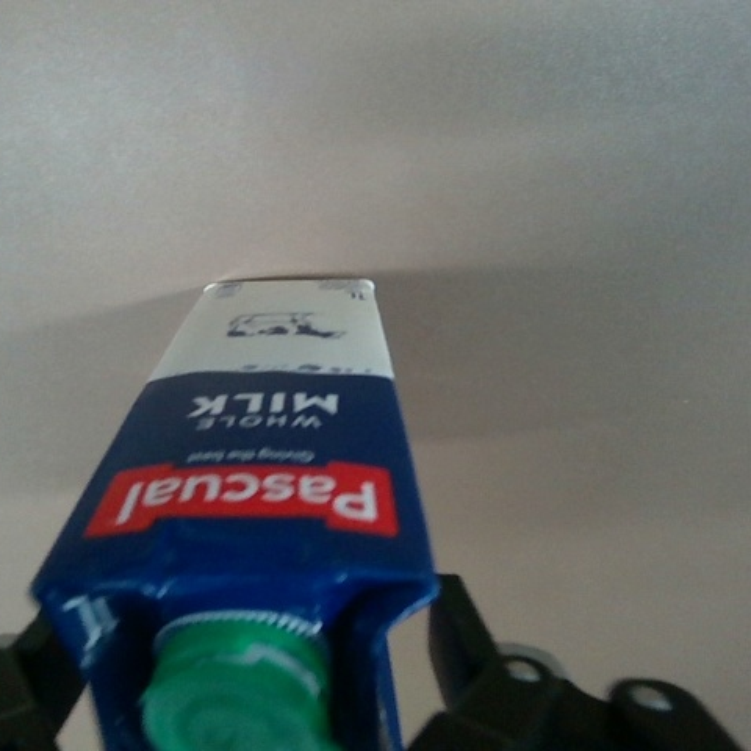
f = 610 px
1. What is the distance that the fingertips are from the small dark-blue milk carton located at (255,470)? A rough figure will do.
About 0.06 metres straight-line.
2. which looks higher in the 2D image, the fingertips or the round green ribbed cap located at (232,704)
The fingertips are higher in the 2D image.
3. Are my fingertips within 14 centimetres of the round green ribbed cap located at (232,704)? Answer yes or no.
yes
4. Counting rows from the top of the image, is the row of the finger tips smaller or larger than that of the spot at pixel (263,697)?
The row number is smaller for the finger tips.
